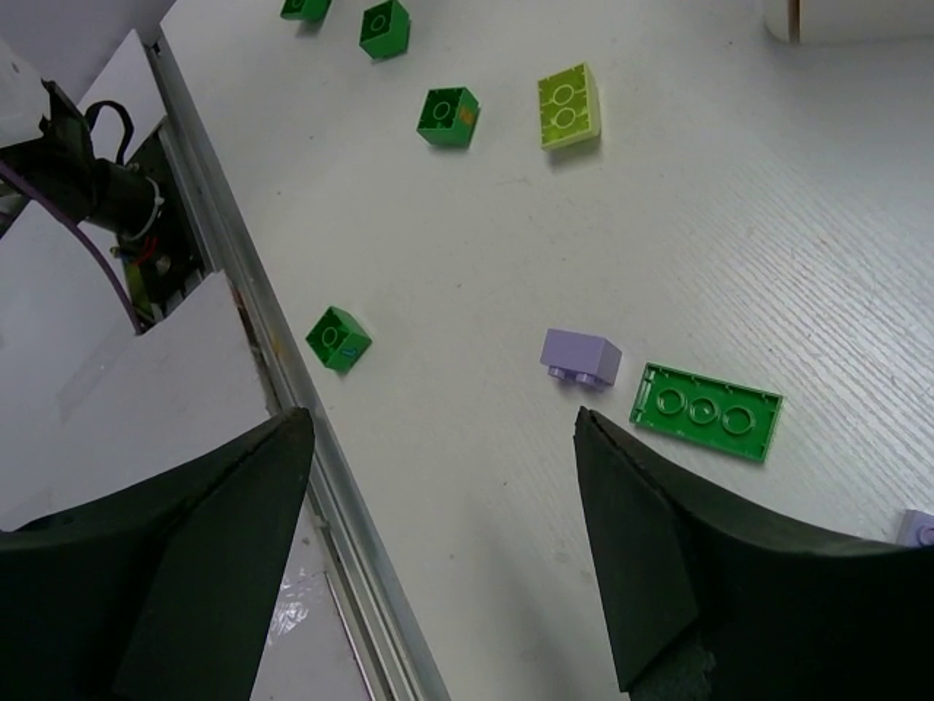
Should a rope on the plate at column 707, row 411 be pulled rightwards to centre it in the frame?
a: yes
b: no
b: no
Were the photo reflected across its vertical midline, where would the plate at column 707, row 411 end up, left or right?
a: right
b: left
b: left
